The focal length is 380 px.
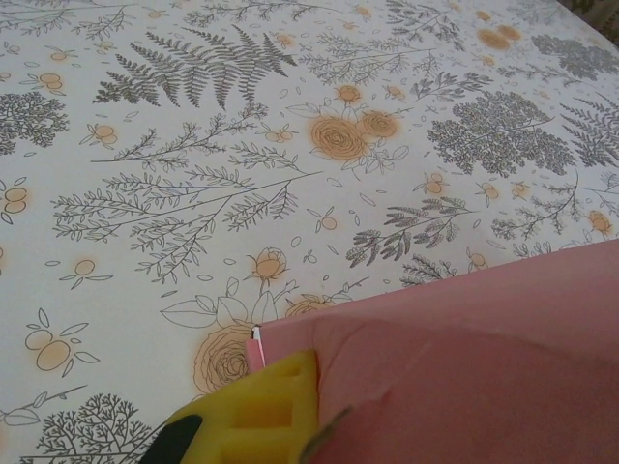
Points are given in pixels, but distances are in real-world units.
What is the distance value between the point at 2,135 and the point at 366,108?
24.2 centimetres

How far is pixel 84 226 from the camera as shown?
0.194 m

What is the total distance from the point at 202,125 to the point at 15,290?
0.142m

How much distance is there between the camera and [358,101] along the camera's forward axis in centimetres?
30.5

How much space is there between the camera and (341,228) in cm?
23.0

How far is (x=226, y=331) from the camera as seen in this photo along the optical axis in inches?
7.14

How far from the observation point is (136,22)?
298 mm

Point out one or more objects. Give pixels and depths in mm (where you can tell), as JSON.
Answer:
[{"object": "pink paper box", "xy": [464, 358]}, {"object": "table", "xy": [193, 145], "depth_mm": 241}]

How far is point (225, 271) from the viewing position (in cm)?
19.8

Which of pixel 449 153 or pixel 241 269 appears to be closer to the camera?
pixel 241 269

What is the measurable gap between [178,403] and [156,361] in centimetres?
2.1

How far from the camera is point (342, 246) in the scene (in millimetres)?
224

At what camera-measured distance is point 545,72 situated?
410 millimetres

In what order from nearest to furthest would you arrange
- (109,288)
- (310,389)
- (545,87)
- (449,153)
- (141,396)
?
1. (310,389)
2. (141,396)
3. (109,288)
4. (449,153)
5. (545,87)

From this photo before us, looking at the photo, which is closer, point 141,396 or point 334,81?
point 141,396

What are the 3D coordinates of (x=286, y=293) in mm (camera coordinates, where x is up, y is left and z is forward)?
(-32, 14, 199)

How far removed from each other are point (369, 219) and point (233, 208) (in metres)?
0.085

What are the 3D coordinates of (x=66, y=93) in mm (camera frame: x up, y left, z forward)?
(90, 159, 241)
